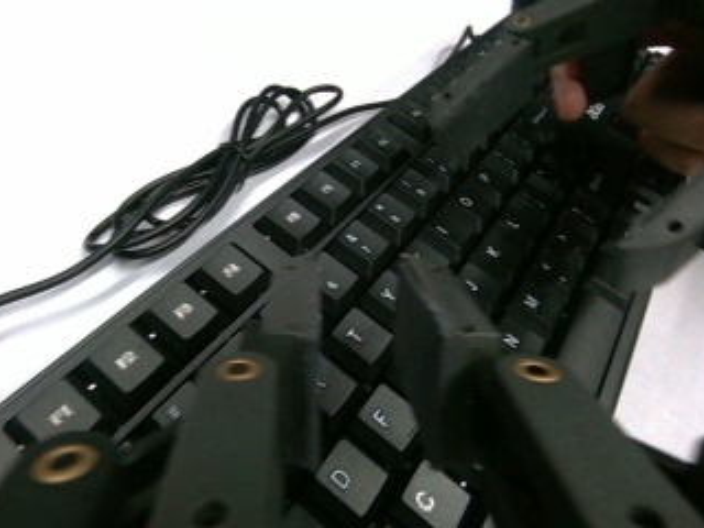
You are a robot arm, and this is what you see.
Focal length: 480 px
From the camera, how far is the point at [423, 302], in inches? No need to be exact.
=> 3 in
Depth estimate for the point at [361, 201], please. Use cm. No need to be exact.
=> 17 cm
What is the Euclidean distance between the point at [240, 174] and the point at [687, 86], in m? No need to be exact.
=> 0.17 m
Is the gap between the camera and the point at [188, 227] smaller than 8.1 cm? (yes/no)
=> no
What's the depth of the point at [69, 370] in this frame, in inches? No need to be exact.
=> 4 in
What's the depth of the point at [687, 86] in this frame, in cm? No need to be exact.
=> 18 cm
